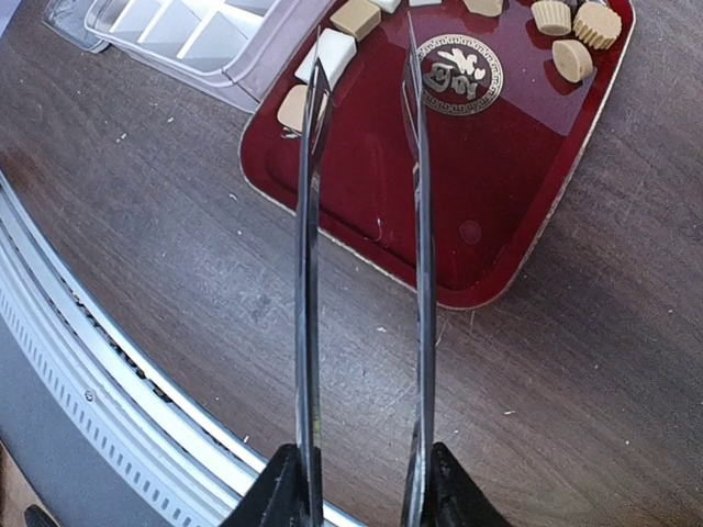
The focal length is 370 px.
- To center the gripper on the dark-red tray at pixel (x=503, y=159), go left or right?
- right
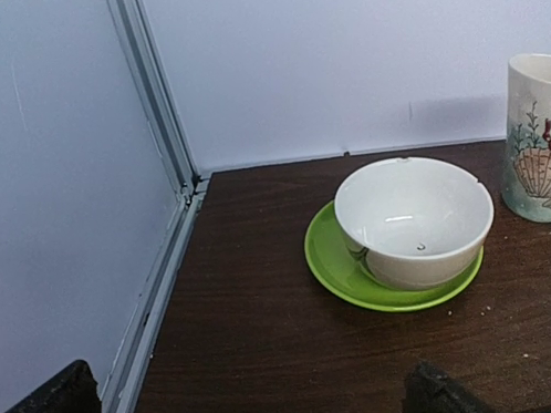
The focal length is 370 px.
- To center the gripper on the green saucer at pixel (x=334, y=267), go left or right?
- right
